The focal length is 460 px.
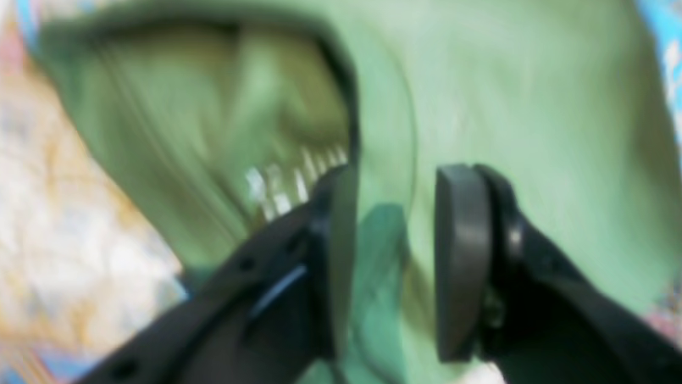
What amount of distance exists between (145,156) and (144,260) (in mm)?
40

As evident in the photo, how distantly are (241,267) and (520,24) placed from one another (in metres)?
0.22

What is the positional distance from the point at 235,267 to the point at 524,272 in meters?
0.05

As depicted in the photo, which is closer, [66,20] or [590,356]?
[590,356]

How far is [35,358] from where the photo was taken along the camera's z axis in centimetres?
17.6

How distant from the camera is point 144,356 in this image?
0.211 ft

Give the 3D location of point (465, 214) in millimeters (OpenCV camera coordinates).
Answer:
(25, 5, 90)

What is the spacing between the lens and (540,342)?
0.08 meters

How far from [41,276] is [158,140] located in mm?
63

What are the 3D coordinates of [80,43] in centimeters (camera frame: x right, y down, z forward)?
(-9.5, -5.4, 19.1)

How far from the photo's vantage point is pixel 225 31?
19.7cm

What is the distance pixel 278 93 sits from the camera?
0.641 ft

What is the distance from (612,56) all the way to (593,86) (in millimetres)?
22

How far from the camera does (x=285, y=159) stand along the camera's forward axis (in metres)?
0.20

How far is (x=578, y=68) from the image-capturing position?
0.24 m

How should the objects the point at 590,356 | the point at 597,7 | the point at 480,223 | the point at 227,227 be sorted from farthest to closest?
the point at 597,7 → the point at 227,227 → the point at 480,223 → the point at 590,356

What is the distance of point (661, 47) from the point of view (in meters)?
0.28

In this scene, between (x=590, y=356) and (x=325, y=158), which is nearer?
(x=590, y=356)

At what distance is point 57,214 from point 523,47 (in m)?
0.22

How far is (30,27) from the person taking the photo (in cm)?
18.9

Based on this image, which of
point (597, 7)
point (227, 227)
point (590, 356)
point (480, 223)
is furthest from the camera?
point (597, 7)

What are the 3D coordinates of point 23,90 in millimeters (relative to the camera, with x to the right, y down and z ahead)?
(-112, -36, 186)

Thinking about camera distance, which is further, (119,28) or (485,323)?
(119,28)
